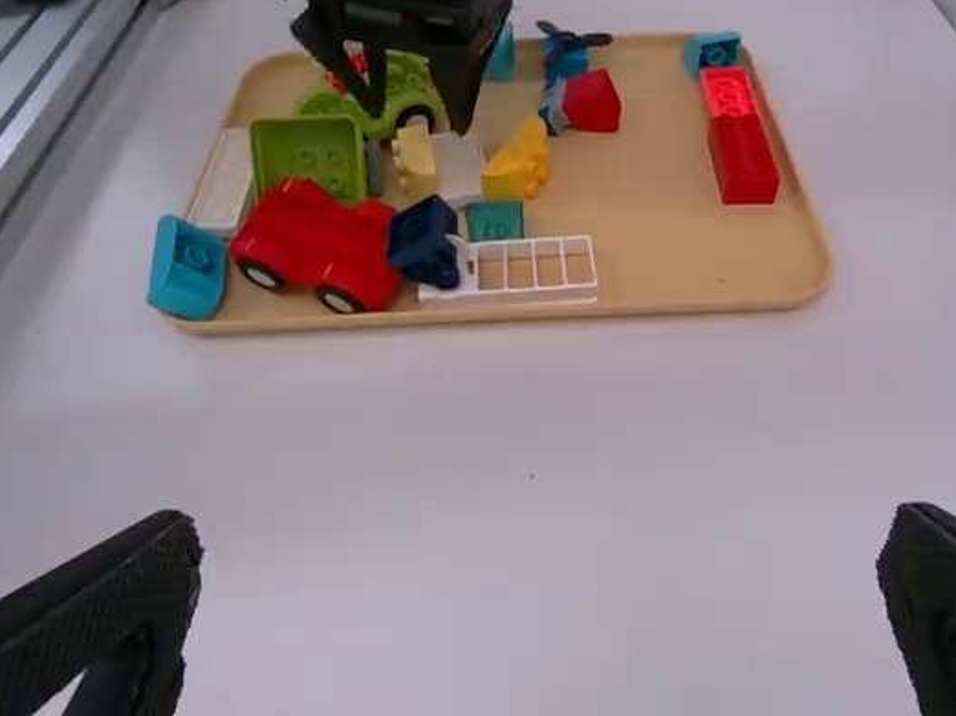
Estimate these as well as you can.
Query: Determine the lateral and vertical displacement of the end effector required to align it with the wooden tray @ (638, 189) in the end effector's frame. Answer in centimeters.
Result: The alignment correction needed for the wooden tray @ (638, 189) in the gripper's own frame is 5.9 centimeters right and 7.2 centimeters down.
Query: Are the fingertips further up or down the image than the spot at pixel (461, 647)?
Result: The fingertips are further up in the image.
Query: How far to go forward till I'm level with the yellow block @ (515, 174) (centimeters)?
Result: 34.2 centimeters from the fingertips.
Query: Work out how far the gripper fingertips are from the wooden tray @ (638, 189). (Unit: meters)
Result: It measures 0.378 meters.
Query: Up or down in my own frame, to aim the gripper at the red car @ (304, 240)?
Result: To aim directly at the red car @ (304, 240), the end effector must shift, in its own frame, down.
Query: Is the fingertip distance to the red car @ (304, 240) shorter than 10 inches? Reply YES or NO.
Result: NO.
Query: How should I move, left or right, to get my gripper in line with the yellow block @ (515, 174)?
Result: The yellow block @ (515, 174)? left.
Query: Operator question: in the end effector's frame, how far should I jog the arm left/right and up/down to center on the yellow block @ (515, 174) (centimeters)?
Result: The gripper should go 1.7 centimeters left and 5.5 centimeters down.
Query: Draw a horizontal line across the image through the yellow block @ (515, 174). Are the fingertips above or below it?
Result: In the image, the fingertips are below the yellow block @ (515, 174).
